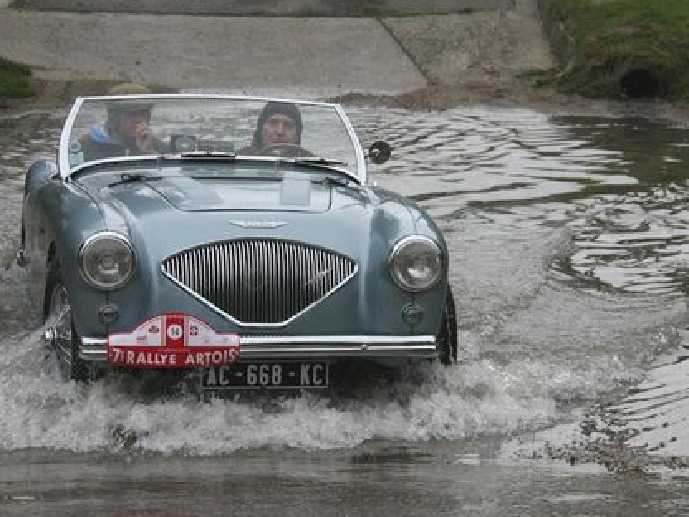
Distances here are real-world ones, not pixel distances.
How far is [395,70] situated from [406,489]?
25712 mm

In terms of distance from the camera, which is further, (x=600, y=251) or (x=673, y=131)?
(x=673, y=131)

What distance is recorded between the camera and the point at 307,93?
35.4 m

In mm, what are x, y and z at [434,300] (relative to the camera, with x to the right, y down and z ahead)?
(402, 188, 15110)

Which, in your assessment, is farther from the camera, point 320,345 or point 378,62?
point 378,62

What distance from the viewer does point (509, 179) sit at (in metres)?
27.1

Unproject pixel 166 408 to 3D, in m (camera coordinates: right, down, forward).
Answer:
(-0.75, 0.63, 14.30)

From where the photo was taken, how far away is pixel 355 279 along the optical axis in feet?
48.9

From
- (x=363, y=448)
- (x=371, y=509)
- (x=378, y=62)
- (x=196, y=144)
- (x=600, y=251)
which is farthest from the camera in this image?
(x=378, y=62)

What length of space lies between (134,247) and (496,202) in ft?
35.0

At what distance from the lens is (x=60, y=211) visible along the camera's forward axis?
1620 centimetres

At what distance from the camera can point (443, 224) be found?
23.8 metres

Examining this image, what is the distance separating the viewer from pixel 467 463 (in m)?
13.3

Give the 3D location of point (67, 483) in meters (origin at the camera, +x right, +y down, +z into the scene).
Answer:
(-1.01, 0.82, 12.31)

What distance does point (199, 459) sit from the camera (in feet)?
43.5

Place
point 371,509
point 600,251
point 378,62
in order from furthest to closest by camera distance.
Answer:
point 378,62 > point 600,251 > point 371,509

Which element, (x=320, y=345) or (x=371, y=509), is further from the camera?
(x=320, y=345)

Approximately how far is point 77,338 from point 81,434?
1107 mm

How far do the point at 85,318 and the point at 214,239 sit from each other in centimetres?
66

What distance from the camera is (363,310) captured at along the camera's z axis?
14.8 meters

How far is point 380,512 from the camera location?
1155 cm

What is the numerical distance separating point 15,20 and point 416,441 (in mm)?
27318

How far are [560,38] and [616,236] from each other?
1638 centimetres
